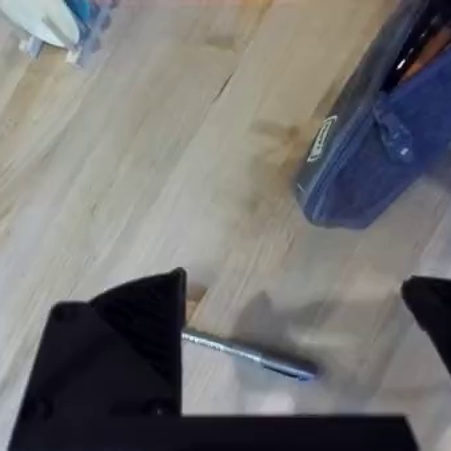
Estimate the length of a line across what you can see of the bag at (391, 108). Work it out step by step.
Actual span ≈ 9.2 cm
Opposite edges: (349, 80), (447, 146)
Span in pixels = sqrt((447 - 349)^2 + (146 - 80)^2) = 118 px
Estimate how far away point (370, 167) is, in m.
0.353
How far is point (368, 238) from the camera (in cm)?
40.2
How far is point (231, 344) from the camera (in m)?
0.419
